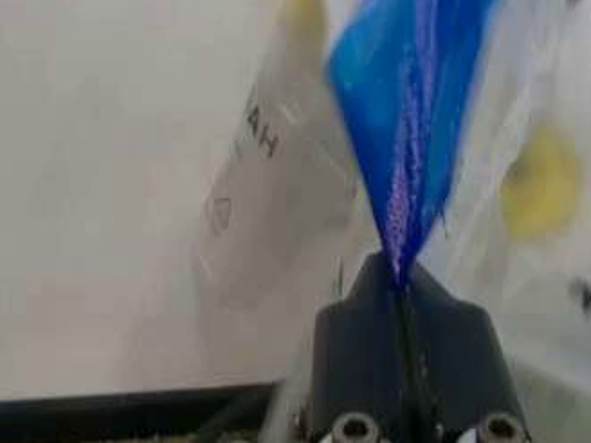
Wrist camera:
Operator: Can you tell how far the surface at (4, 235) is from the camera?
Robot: Around 480 mm.
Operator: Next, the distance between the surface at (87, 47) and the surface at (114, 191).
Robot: My estimate is 93 mm.
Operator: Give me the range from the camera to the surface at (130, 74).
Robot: The surface at (130, 74) sits about 440 mm away.
